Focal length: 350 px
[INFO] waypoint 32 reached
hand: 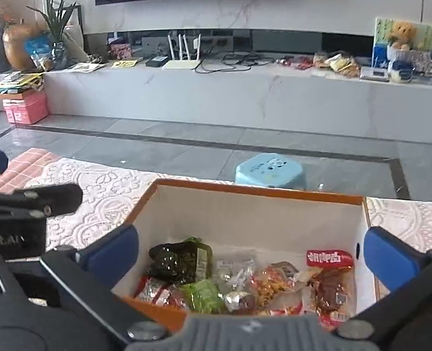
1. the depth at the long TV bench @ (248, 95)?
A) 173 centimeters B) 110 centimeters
A
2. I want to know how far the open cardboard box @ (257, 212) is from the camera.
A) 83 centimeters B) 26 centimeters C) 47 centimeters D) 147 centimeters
C
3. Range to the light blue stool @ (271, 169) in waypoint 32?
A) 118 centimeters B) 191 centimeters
A
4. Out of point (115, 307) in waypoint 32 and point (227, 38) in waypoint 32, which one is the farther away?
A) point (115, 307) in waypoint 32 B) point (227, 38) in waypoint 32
B
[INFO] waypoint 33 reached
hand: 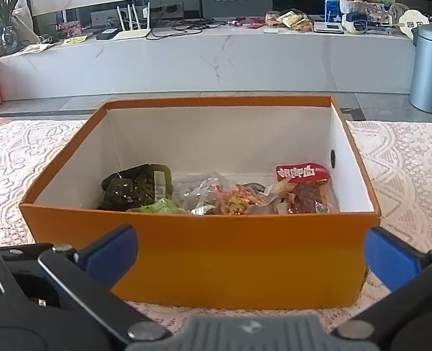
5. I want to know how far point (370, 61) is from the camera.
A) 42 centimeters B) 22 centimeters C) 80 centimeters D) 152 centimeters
D
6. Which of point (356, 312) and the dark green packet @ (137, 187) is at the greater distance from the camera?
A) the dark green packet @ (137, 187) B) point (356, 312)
A
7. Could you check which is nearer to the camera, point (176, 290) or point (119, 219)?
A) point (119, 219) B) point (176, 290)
A
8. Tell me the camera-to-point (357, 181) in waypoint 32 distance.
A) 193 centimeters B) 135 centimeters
B
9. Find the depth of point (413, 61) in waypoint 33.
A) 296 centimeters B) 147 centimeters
B
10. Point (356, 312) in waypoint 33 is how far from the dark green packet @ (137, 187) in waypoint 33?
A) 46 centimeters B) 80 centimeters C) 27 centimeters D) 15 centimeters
C
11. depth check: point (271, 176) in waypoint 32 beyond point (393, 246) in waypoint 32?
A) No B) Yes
B
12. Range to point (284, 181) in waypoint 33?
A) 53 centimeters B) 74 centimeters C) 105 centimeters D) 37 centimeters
D
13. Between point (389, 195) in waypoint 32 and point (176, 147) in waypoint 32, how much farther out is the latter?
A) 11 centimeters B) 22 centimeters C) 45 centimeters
C
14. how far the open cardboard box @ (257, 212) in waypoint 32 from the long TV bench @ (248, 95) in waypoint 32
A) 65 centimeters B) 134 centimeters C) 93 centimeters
B
